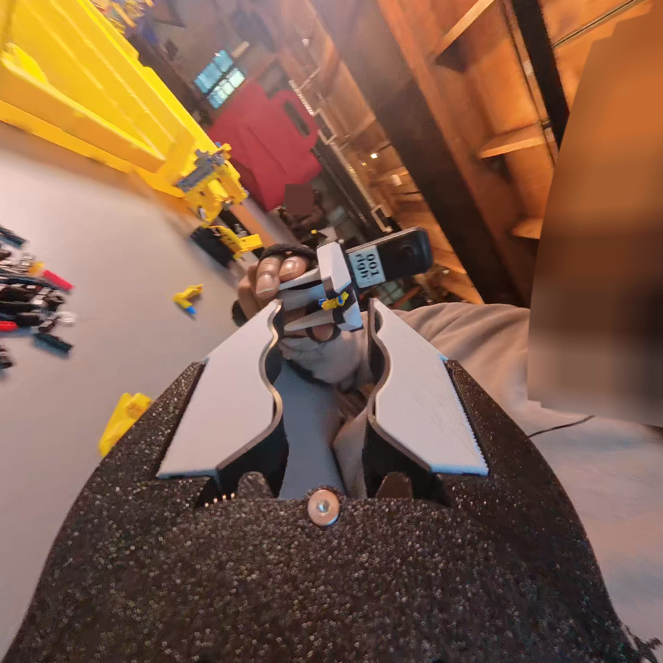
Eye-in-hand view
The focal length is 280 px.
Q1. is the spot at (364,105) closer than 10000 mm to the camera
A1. yep

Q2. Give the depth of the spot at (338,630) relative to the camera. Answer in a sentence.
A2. From the viewpoint of this photo, the spot at (338,630) is 3.9 cm away.

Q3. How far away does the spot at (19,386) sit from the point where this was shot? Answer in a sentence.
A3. The distance from the camera to the spot at (19,386) is 12.4 cm.

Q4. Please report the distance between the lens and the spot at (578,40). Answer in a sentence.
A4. From the viewpoint of this photo, the spot at (578,40) is 222.8 cm away.

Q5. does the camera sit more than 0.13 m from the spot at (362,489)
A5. yep

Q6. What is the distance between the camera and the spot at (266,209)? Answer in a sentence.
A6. The spot at (266,209) has a depth from the camera of 101.7 cm.

